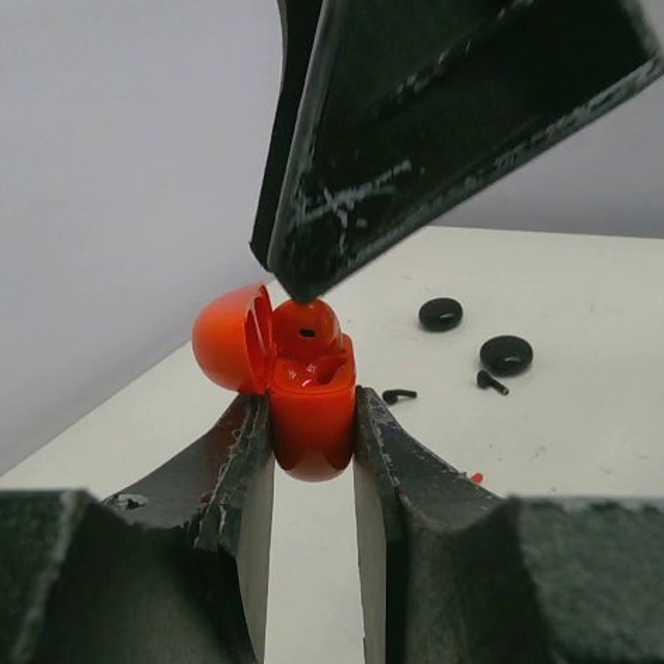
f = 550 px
Give me the width of the small black round disc @ (506, 355), please. Reply in plain English.
Around 47 mm, I'd say.
So how far away from us is the small black round disc @ (506, 355) in this picture? Reply in plain English.
Its depth is about 521 mm.
